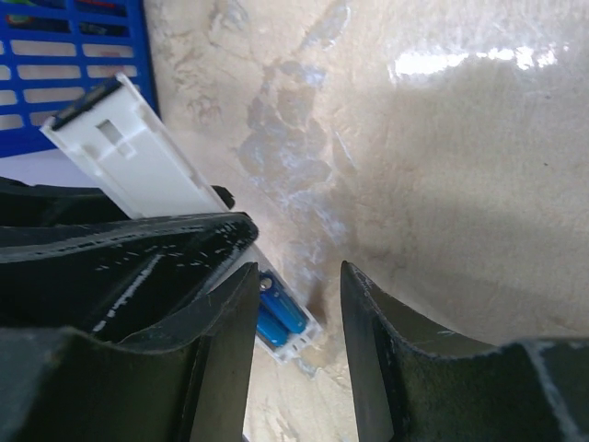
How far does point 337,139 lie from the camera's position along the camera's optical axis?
0.161 m

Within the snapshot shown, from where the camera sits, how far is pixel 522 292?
11.4cm

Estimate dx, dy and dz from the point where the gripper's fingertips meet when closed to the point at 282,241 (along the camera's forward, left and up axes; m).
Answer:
(0.065, 0.010, 0.009)

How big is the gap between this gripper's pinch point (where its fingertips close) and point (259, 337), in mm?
49

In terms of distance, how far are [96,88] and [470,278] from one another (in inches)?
5.38

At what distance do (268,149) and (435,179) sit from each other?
10.4cm

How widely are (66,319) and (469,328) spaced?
0.139 m

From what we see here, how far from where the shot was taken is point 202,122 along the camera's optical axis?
25.9cm

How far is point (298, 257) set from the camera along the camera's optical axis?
20.5 centimetres

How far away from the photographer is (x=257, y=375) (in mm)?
285

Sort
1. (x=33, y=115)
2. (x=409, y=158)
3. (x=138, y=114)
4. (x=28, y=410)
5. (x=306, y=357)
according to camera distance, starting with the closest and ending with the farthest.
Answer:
(x=28, y=410)
(x=138, y=114)
(x=409, y=158)
(x=306, y=357)
(x=33, y=115)

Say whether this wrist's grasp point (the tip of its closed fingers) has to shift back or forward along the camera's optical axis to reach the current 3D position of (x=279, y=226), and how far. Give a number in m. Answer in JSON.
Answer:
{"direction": "forward", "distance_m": 0.064}

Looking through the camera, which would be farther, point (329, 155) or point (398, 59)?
point (329, 155)

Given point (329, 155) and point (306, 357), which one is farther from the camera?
point (306, 357)

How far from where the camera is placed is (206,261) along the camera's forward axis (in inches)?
5.36

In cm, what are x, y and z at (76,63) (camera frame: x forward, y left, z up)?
(26.5, 16.7, 12.1)

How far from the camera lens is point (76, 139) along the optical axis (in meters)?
0.108

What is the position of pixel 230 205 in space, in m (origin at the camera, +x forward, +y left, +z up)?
(0.164, 0.032, 0.009)

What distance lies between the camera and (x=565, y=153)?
0.319ft

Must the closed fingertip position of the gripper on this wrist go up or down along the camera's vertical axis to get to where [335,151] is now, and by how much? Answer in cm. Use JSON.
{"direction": "up", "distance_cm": 5.2}

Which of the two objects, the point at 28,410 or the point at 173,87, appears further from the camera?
the point at 173,87

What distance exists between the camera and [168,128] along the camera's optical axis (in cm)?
30.9

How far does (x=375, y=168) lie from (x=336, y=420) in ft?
0.503

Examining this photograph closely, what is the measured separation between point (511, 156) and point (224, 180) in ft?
0.615

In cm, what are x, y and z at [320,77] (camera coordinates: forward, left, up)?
(16.1, -0.8, 6.6)

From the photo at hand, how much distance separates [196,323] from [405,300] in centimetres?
9.7

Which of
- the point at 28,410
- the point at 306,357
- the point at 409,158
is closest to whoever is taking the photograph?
the point at 28,410
